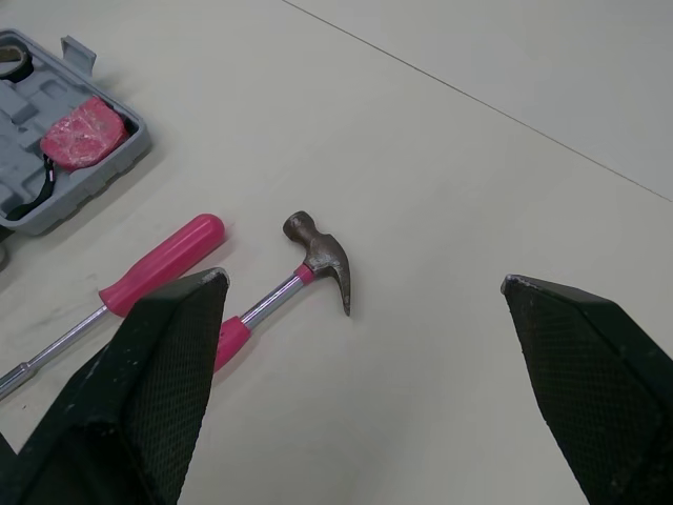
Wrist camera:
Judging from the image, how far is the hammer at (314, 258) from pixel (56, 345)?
About 6.5 inches, straight-line.
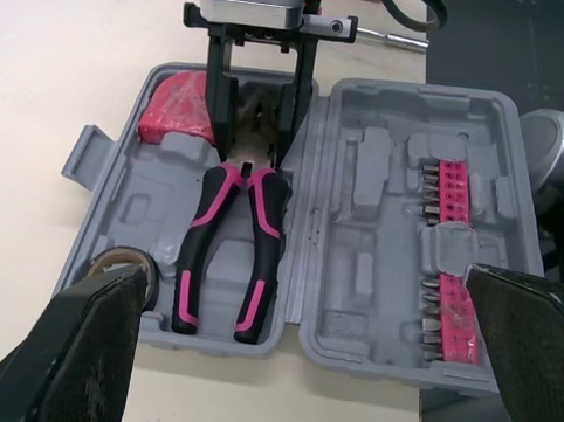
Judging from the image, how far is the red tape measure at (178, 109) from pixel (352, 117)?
About 4.5 inches, straight-line.
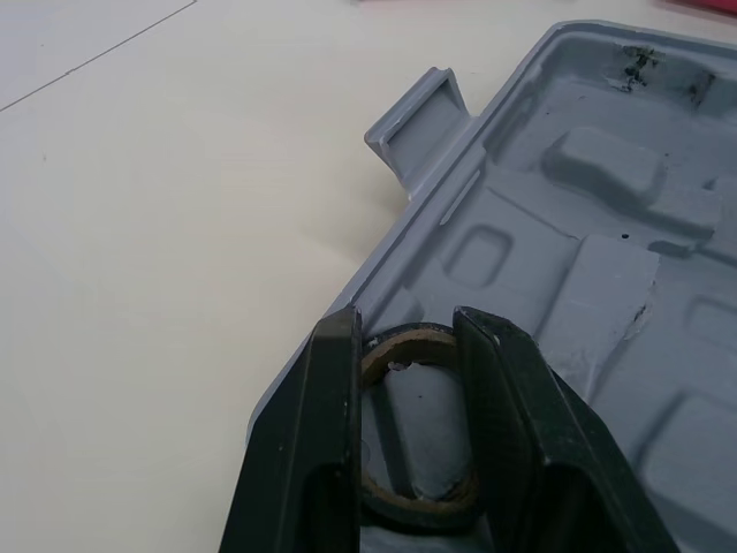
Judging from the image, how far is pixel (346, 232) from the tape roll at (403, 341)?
About 2.1 inches, straight-line.
